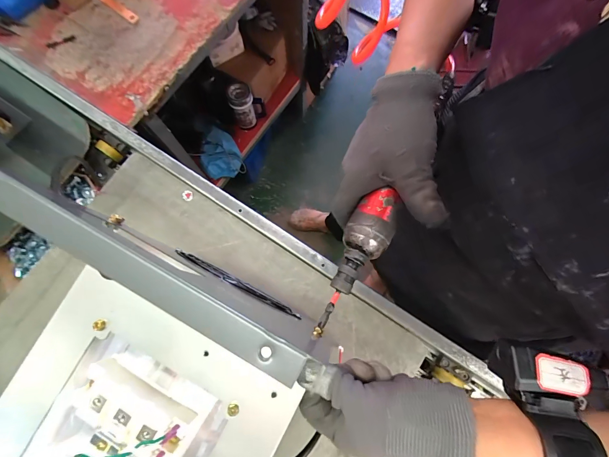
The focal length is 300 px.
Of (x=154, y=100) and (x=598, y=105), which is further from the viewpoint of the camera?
(x=154, y=100)

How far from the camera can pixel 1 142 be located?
0.52 meters

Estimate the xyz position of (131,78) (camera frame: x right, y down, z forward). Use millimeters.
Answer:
(-338, -295, 593)

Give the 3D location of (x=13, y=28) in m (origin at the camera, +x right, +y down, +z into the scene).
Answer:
(-0.585, -0.403, 0.609)

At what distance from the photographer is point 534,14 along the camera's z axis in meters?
0.18

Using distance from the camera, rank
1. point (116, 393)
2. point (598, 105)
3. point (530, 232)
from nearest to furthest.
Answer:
1. point (598, 105)
2. point (530, 232)
3. point (116, 393)

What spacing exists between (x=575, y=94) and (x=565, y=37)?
35 millimetres

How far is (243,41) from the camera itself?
1048 mm

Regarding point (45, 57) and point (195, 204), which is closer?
point (195, 204)

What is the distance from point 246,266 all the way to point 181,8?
0.58 metres

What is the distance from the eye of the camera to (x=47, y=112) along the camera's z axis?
21.81 inches

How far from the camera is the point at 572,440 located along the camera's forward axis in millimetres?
197

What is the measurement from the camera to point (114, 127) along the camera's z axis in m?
0.55

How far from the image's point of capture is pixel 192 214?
20.51 inches

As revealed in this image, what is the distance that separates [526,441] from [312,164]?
1345 millimetres

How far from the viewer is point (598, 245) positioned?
6.86 inches

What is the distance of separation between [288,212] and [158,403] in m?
1.16

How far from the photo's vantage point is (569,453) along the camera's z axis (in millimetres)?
194

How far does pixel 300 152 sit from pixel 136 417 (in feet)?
4.36

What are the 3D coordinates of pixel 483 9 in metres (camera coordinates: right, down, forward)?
(0.158, -0.194, 0.268)

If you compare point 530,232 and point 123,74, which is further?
point 123,74

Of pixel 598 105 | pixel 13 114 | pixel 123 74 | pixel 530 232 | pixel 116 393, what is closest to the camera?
pixel 598 105

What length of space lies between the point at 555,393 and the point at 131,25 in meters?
0.88
